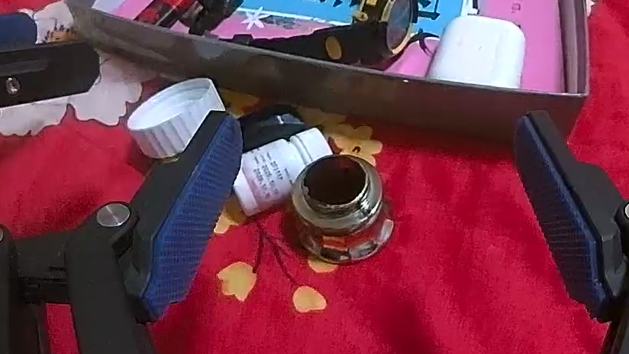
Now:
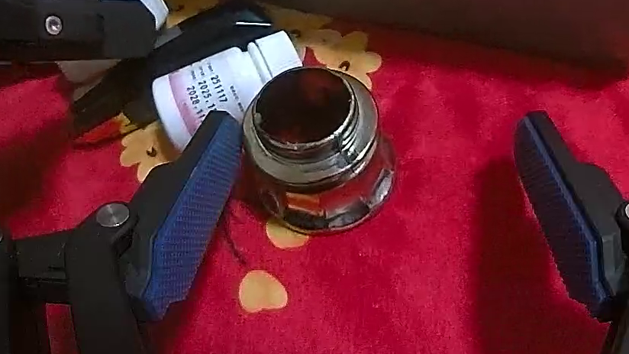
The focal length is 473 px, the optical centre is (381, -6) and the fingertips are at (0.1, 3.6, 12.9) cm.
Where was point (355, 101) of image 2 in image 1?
[368, 176]
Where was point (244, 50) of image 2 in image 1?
[289, 141]
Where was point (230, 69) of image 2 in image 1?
[281, 156]
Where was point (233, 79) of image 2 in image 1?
[285, 162]
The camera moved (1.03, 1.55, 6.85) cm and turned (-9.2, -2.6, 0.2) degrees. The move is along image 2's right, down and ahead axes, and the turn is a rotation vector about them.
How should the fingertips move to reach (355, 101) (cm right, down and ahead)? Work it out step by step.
Same point in image 1: (368, 176)
Lens distortion: small
Without the rotation = (368, 176) rotated by (9.2, 2.6, -0.2) degrees = (390, 93)
Parallax in x = 390 - 355 = 35 px
Pixels from centre = 390 - 381 = 9 px
Depth = (focal length · move right - pixels from centre · move ahead) / parallax = (473 · 1.03 - 9 · 6.85) / 35 = (487.19 - 61.65) / 35 = 425.54 / 35 = 12.2 cm
Right of the camera = (x - centre x) · depth / focal length = (355 - 381) · 12.2 / 473 = -0.7 cm
Down from the camera = (y - centre y) · depth / focal length = (101 - (-6)) · 12.2 / 473 = 2.8 cm
From the fingertips = (right, down, depth) - fingertips = (-0.7, 2.8, 12.2) - (0.1, 3.6, 12.9) = (-0.8, -0.8, -0.7) cm
Would the fingertips close on that exact spot? maybe
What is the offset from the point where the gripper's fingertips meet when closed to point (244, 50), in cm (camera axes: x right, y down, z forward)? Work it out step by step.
Same point in image 1: (289, 141)
Lens distortion: small
Without the rotation = (289, 141) rotated by (9.2, 2.6, -0.2) degrees = (314, 60)
Parallax in x = 314 - 244 = 70 px
Pixels from centre = 314 - 381 = -67 px
Depth = (focal length · move right - pixels from centre · move ahead) / parallax = (473 · 1.03 - (-67) · 6.85) / 70 = (487.19 - (-458.95)) / 70 = 946.14 / 70 = 13.5 cm
Right of the camera ≈ -4.1 cm
Down from the camera ≈ 1.7 cm
From the fingertips = (right, down, depth) - fingertips = (-4.1, 1.7, 13.5) - (0.1, 3.6, 12.9) = (-4.2, -1.9, 0.6) cm
Would the fingertips close on that exact spot? maybe
